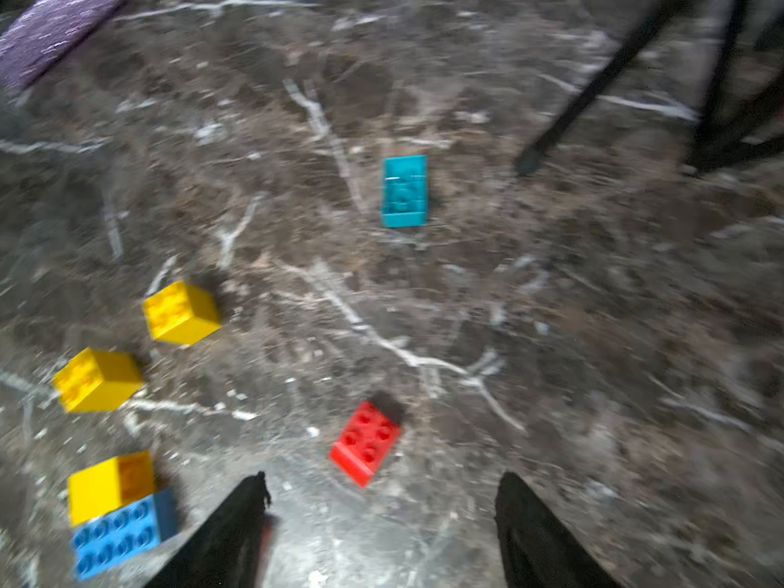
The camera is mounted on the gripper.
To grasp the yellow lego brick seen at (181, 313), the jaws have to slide left.
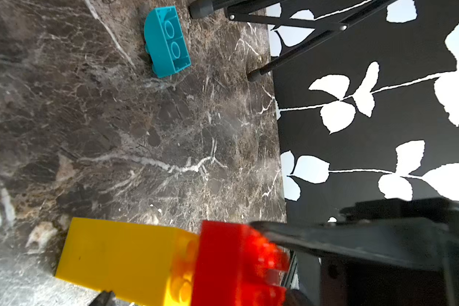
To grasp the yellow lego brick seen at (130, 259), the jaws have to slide left.
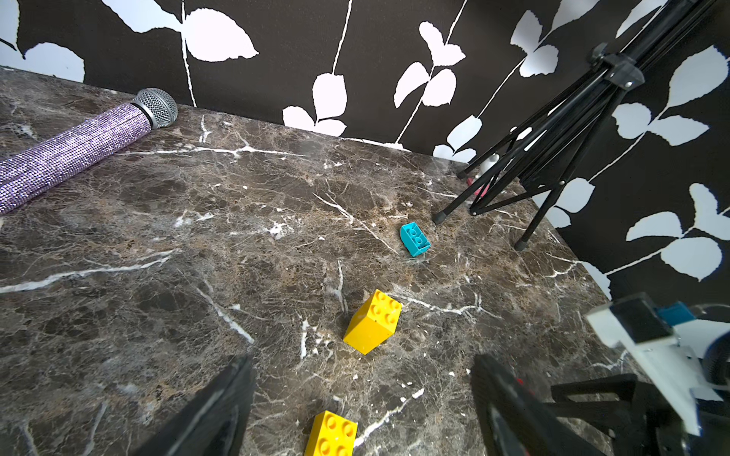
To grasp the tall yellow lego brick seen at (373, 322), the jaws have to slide right.
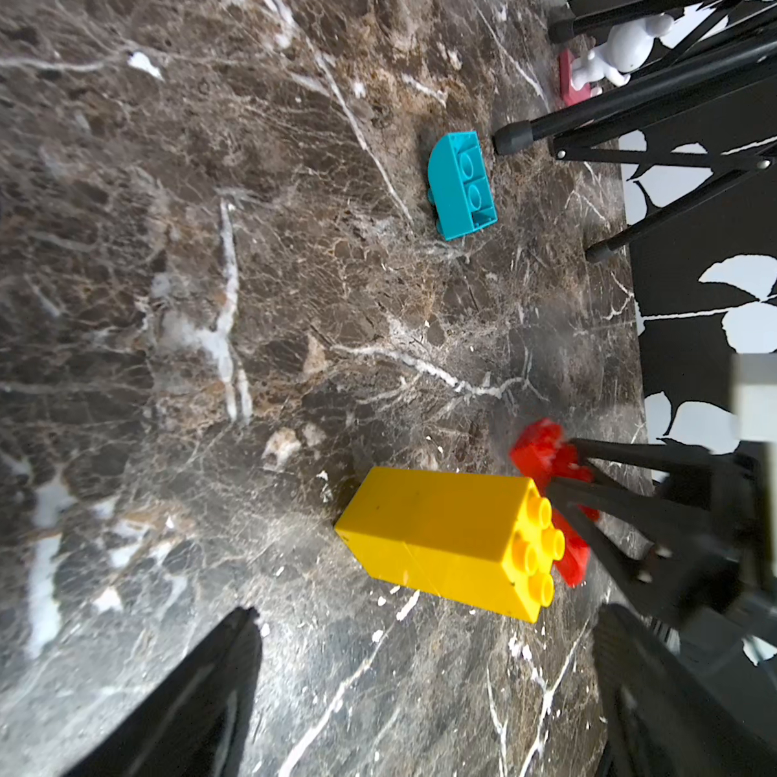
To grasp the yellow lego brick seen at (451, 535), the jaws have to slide right.
